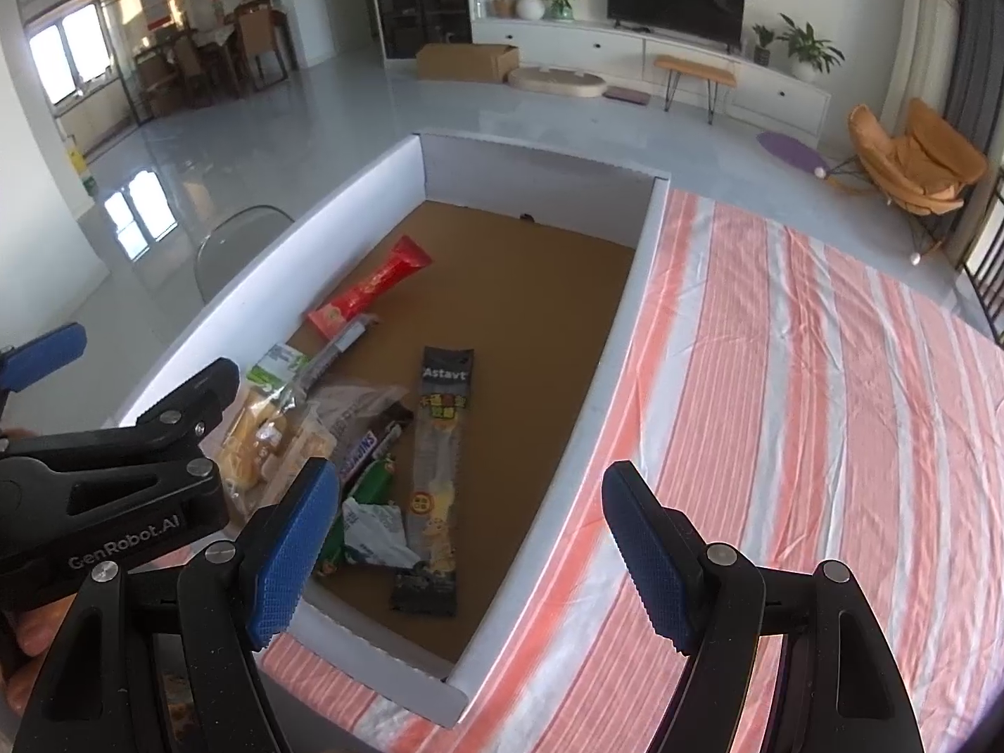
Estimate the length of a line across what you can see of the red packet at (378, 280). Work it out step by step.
True span ~ 12.6 cm
Opposite edges: (319, 330), (419, 247)
Apparent span = sqrt((419 - 319)**2 + (330 - 247)**2) = 130 px
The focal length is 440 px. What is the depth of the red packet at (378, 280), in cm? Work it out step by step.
Depth = focal length * true span / apparent span = 440 * 12.6 / 130 = 42.6 cm
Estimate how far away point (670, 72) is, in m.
1.977
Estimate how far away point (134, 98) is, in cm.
303.9
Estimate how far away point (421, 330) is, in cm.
39.5
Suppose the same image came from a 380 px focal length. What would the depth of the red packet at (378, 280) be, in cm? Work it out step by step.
Depth = focal length * true span / apparent span = 380 * 12.6 / 130 = 36.8 cm
